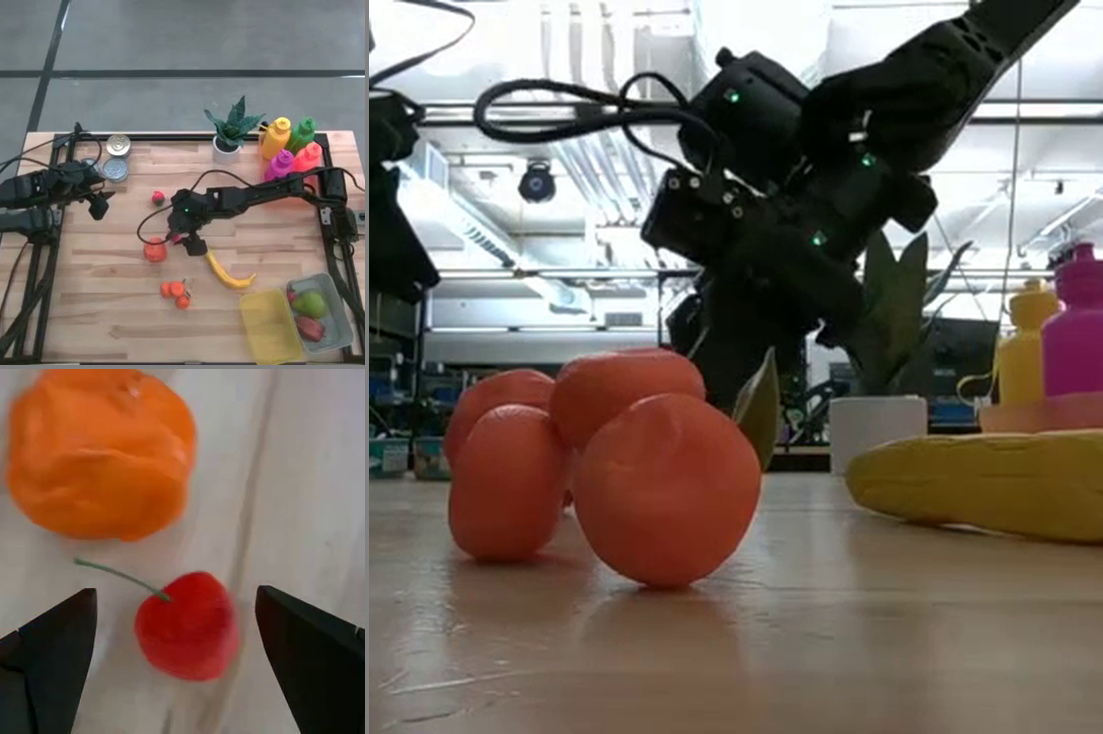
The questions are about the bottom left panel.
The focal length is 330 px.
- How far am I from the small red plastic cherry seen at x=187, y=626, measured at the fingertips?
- Estimated at 0.008 meters.
